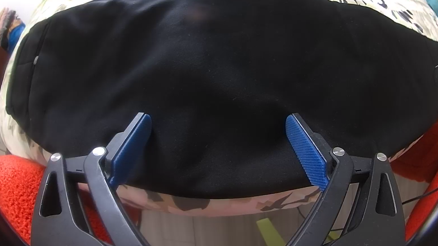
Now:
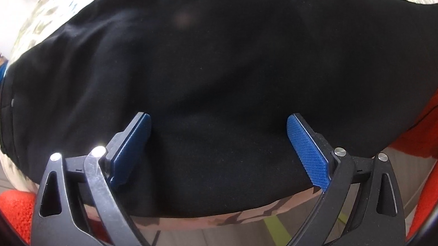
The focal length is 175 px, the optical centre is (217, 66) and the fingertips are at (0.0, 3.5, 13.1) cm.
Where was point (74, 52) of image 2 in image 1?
[131, 18]
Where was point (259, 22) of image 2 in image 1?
[320, 30]
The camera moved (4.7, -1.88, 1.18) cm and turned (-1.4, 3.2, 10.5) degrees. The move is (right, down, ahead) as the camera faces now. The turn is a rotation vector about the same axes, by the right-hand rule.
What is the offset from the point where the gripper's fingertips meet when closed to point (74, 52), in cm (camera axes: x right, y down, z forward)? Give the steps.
Match in image 1: (131, 18)
Lens distortion: too large to triangulate
Estimated depth ≈ 13.7 cm
Right of the camera ≈ -15.0 cm
Down from the camera ≈ -1.5 cm
From the fingertips = (right, down, depth) - fingertips = (-15.0, -1.5, 13.7) - (0.0, 3.5, 13.1) = (-15.0, -5.0, 0.6) cm
Is that point where the fingertips would close? no
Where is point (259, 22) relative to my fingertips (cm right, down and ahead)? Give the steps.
Match in image 1: (320, 30)
Lens distortion: too large to triangulate
Estimated depth ≈ 13.6 cm
Right of the camera ≈ 3.5 cm
Down from the camera ≈ -3.6 cm
From the fingertips = (right, down, depth) - fingertips = (3.5, -3.6, 13.6) - (0.0, 3.5, 13.1) = (3.5, -7.1, 0.5) cm
Is that point where the fingertips would close? no
